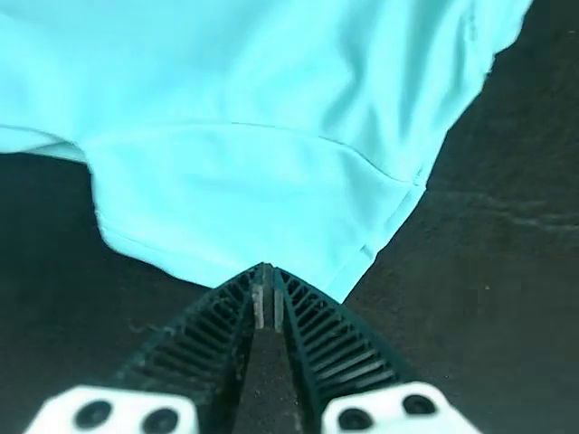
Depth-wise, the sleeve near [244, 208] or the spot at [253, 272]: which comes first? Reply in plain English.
Between the sleeve near [244, 208] and the spot at [253, 272], the one closer to the camera is the spot at [253, 272].

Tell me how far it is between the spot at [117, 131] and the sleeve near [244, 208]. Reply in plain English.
The actual distance between the spot at [117, 131] and the sleeve near [244, 208] is close to 6.9 centimeters.

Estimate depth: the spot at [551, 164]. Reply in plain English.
Seen from the camera, the spot at [551, 164] lies at a depth of 18.9 centimeters.

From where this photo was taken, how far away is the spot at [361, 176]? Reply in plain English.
The picture puts the spot at [361, 176] at a depth of 19.5 centimeters.

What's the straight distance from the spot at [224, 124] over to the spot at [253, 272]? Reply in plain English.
distance from the spot at [224, 124] to the spot at [253, 272] is roughly 8.6 centimeters

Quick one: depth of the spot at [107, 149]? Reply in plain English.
The spot at [107, 149] is at a depth of 19.3 centimeters.

